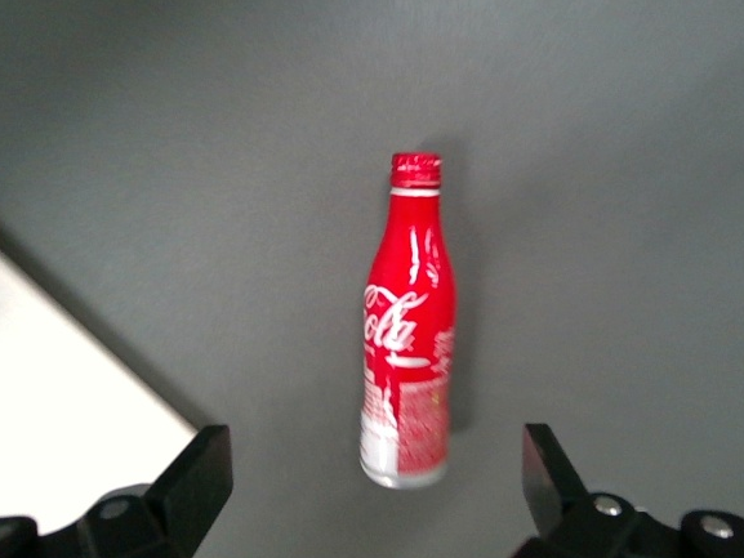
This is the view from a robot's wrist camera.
Which is nearer to the camera, would you say: the tray at (62,393) or the coke bottle at (406,327)? Tell me briefly.
=> Going with the coke bottle.
Width across the coke bottle at (406,327), please. Report lengths in cm. No need to be exact. Tell me briefly.
=> Best guess: 5 cm.
The length of the coke bottle at (406,327) is what? Report lengths in cm. No need to be exact. Answer in a sentence.
=> It measures roughly 18 cm.
